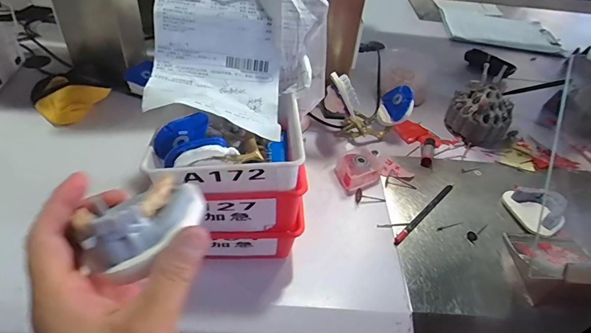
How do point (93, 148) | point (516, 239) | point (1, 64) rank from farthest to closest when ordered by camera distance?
1. point (1, 64)
2. point (93, 148)
3. point (516, 239)

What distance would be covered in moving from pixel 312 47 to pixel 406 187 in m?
0.25

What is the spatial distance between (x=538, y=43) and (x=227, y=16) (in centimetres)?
92.1

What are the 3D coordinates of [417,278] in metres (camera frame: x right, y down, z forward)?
(0.147, 0.136, 0.453)

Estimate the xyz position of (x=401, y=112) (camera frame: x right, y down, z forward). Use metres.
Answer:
(0.175, -0.090, 0.613)

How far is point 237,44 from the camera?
1.450ft

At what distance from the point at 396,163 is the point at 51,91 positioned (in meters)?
0.58

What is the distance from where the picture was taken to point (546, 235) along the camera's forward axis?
0.50 meters

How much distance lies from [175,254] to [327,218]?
32.5cm

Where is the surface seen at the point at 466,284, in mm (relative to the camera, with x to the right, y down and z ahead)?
(207, 143, 455)

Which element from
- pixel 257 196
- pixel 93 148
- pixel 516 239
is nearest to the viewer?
pixel 257 196

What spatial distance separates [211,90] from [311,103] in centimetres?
13.4

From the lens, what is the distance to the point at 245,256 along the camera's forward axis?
428 millimetres

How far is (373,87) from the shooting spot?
799 mm

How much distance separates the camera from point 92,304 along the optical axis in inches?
7.51

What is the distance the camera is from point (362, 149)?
59.2 cm

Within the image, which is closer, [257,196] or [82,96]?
[257,196]

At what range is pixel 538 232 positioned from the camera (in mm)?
505

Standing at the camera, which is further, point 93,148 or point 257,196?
point 93,148

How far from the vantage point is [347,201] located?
0.54 metres

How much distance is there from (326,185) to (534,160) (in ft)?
1.21

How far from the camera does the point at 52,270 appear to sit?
19.1cm

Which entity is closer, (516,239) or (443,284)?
(443,284)
